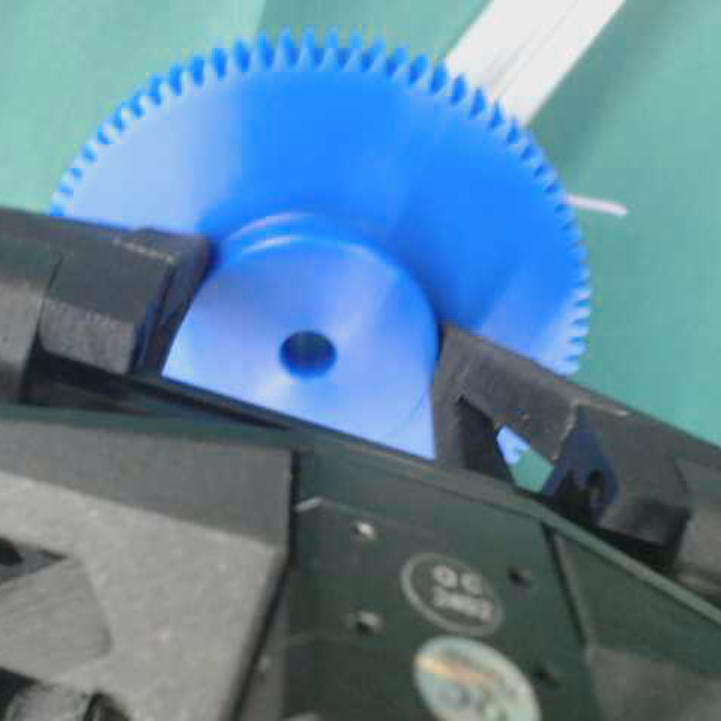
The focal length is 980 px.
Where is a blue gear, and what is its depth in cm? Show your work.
Pixel: (373, 203)
Edges: (210, 56), (430, 375)
Apparent size = √((430 - 210)² + (375 - 56)²) = 388 px
Physical size ≈ 6.9 cm
Distance from the camera = focal length · physical size / apparent size = 980 · 6.9 / 388 = 17.4 cm
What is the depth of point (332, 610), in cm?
8.1
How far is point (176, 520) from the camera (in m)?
0.089
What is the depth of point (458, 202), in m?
0.176
